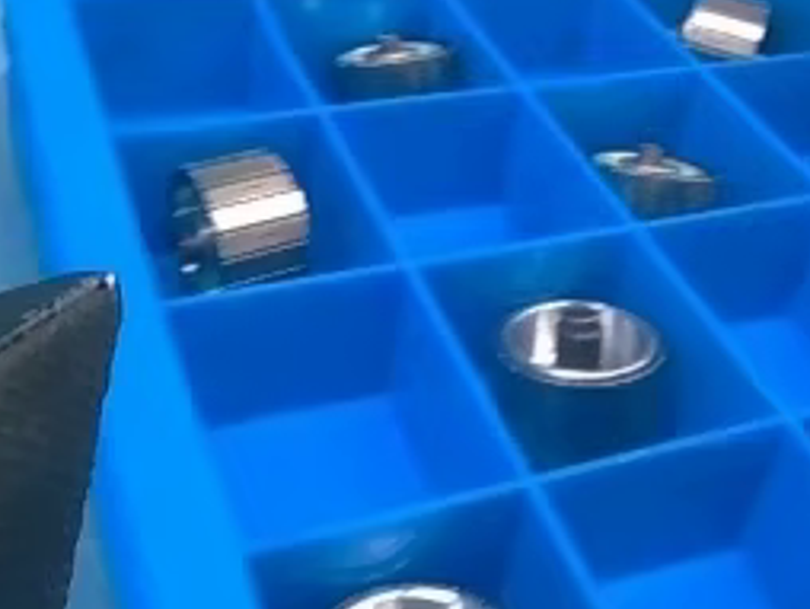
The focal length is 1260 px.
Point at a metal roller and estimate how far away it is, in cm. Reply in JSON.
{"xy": [237, 205], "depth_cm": 25.9}
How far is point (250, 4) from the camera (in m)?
0.320
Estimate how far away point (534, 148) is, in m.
0.298
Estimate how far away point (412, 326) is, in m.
0.245
